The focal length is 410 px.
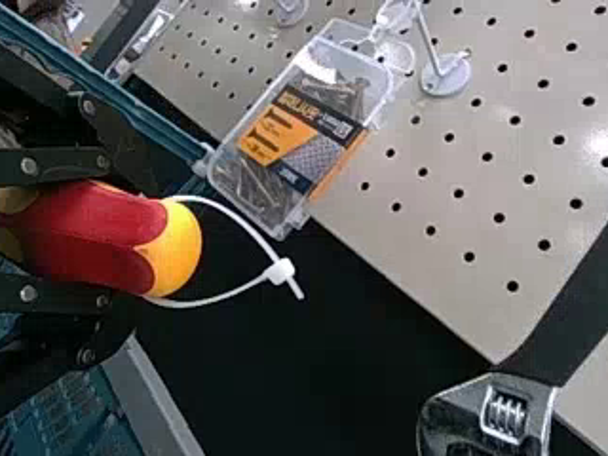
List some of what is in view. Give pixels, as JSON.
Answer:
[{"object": "white cable tie", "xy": [282, 272]}]

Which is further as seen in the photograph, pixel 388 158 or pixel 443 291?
pixel 388 158

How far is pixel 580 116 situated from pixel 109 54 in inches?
22.46

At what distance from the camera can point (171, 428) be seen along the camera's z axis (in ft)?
0.65

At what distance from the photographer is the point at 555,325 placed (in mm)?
134

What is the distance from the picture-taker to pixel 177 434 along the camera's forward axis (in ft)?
0.64

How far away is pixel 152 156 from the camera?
18.08 inches

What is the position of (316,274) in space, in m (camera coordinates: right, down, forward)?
(0.010, 0.034, 0.306)

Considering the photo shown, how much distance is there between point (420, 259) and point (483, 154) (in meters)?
0.08

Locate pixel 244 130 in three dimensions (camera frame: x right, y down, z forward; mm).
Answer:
(-31, -52, 221)

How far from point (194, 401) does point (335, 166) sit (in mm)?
236

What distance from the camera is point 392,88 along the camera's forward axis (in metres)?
0.19

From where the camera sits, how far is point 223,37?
1.373 ft

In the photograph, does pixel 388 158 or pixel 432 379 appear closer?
pixel 432 379

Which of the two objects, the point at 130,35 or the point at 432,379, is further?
the point at 130,35

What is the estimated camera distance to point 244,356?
319mm

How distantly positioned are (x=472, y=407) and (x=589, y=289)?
57mm

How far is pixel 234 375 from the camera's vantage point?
1.047 feet
